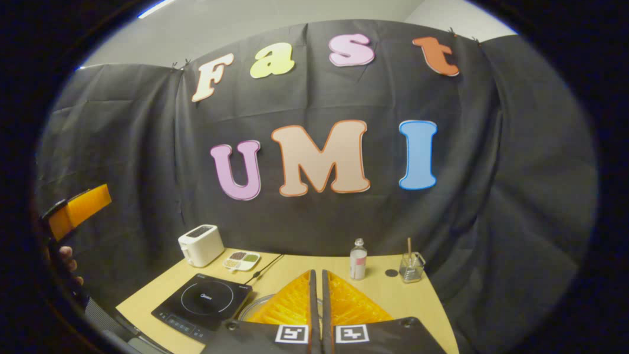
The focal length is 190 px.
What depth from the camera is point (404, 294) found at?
0.484m

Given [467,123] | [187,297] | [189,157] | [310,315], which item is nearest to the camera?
[310,315]

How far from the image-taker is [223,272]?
0.652 meters

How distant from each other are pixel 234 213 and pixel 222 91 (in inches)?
27.46

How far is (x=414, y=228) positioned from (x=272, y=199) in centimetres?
65.9

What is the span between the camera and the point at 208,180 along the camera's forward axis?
845mm

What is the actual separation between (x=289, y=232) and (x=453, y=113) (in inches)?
37.96

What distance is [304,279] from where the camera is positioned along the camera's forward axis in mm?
115

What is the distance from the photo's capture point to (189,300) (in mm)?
374

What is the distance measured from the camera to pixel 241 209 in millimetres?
830

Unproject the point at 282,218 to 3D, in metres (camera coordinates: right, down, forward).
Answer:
(-0.146, 0.210, 0.818)

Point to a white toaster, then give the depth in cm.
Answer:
(200, 244), 68.7 cm

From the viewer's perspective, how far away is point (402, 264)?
625mm

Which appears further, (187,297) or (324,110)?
(324,110)

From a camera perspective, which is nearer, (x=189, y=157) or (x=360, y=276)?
(x=360, y=276)

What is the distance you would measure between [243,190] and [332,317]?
789 millimetres

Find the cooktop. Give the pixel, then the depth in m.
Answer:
(204, 304), 0.378 m

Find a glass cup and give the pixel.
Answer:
(411,266)

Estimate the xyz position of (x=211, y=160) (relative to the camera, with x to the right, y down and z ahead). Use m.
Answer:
(-0.504, -0.101, 0.826)

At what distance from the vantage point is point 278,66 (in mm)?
703

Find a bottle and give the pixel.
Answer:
(358,259)
